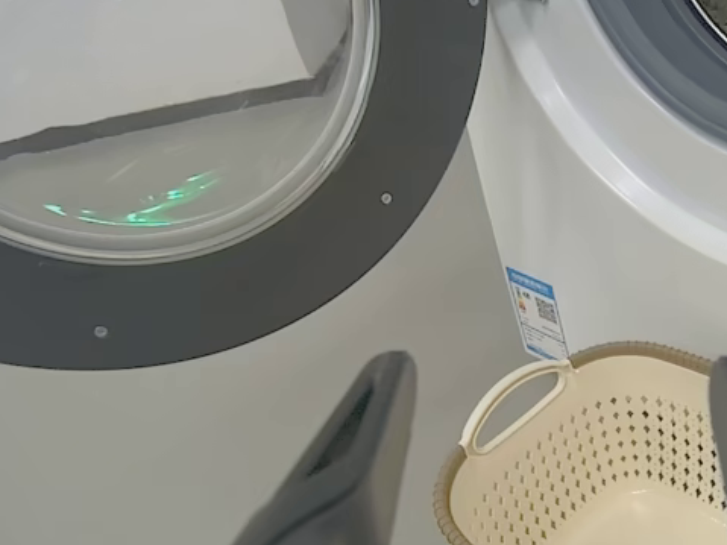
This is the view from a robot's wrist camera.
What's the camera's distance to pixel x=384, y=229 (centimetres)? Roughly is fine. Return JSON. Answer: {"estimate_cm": 53}
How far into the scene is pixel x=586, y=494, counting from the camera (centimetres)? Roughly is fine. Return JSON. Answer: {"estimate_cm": 57}
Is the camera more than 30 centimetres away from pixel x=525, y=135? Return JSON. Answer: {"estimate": true}
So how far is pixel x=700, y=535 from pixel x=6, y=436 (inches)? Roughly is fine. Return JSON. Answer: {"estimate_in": 32}
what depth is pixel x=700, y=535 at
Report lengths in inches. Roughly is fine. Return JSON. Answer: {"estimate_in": 21}
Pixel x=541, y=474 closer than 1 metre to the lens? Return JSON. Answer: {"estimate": true}
